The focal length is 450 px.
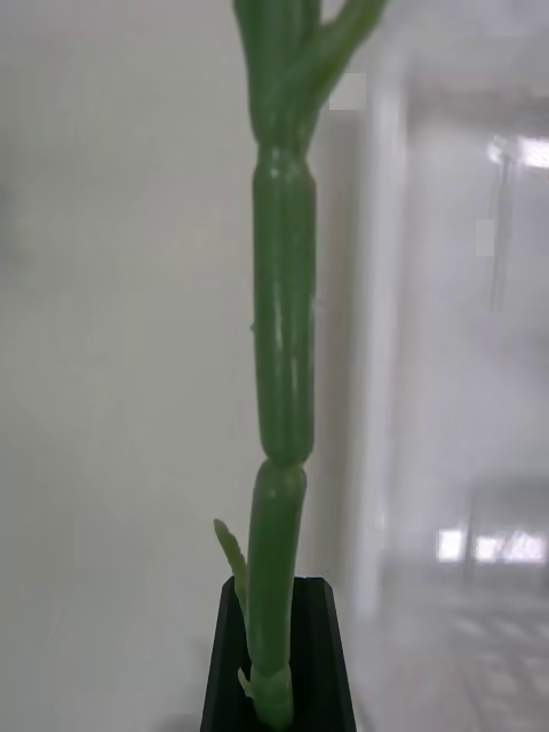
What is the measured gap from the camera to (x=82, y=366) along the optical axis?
0.279 metres

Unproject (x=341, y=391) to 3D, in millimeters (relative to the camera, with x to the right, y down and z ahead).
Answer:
(43, 14, 267)

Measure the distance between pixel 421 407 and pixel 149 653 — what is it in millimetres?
254

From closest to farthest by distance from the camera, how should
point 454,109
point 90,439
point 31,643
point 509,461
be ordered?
point 454,109
point 509,461
point 90,439
point 31,643

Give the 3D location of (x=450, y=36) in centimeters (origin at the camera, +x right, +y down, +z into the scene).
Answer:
(9.3, -17.0, 22.8)

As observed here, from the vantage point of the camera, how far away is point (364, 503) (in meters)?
0.275

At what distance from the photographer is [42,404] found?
0.286m

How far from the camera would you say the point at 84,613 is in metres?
0.313

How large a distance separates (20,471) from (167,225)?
0.189m

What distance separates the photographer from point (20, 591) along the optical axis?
31.4 cm

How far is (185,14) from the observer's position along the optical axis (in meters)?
0.238

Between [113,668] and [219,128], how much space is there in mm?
365

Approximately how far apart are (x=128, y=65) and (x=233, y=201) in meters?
0.093

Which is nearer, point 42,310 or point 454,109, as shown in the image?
point 454,109

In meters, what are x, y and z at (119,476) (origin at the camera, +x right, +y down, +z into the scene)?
(-0.097, 0.070, 0.290)

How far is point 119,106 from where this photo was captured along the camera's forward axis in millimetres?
249

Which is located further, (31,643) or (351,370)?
(31,643)

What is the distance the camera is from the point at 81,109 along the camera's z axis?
252 mm

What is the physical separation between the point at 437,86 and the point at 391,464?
0.683 feet

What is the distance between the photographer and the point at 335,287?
25.6 centimetres

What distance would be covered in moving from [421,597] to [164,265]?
0.256 m

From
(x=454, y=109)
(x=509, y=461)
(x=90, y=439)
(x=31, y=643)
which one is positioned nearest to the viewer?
(x=454, y=109)

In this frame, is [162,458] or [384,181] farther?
[162,458]
